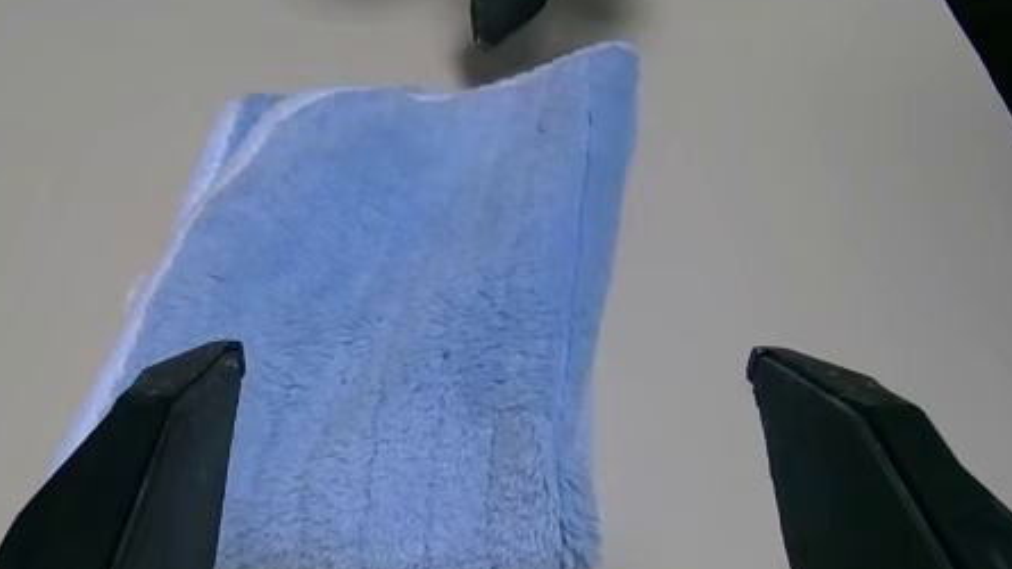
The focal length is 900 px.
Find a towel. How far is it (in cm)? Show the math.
Pixel: (399, 246)
Endpoints: (134, 294), (597, 333)
Apparent span = sqrt((597 - 134)**2 + (333 - 294)**2) = 465 px
True span ~ 13.8 cm
Depth = focal length * true span / apparent span = 900 * 13.8 / 465 = 26.7 cm
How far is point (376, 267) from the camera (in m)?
0.271
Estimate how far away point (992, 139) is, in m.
0.306
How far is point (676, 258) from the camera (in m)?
0.276
